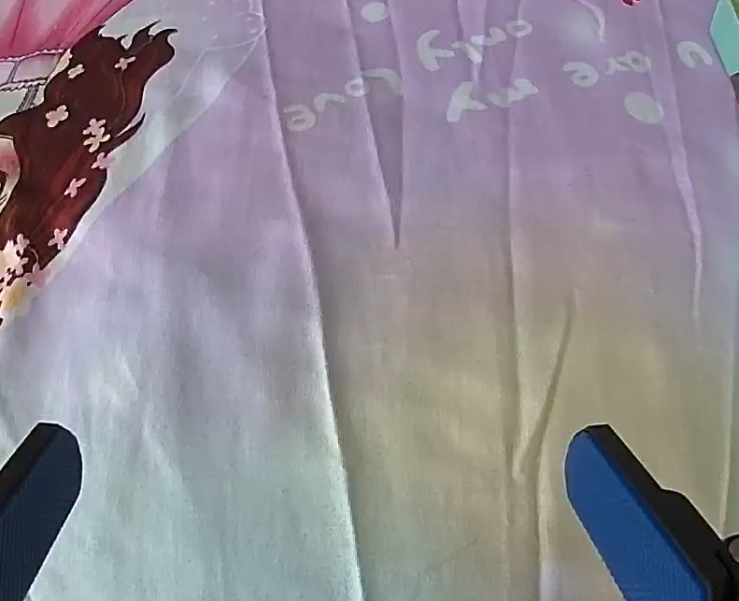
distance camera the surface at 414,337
approximately 18.6 cm

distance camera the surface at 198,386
approximately 18.1 cm

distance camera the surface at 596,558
approximately 15.4 cm

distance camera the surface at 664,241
approximately 19.6 cm

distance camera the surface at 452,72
approximately 23.6 cm

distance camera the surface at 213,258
approximately 20.0 cm

